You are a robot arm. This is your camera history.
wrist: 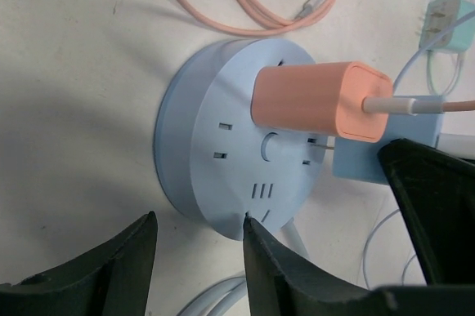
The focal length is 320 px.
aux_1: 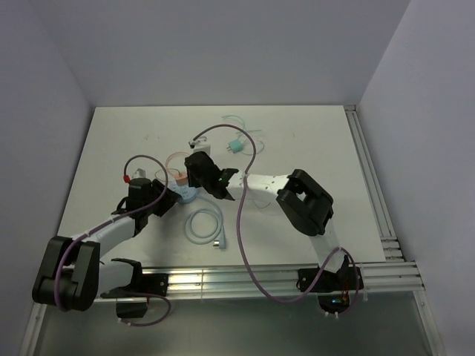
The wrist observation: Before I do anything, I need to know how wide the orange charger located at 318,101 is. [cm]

Probably around 2.6cm.

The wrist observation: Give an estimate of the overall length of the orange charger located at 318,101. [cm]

4.6cm end to end.

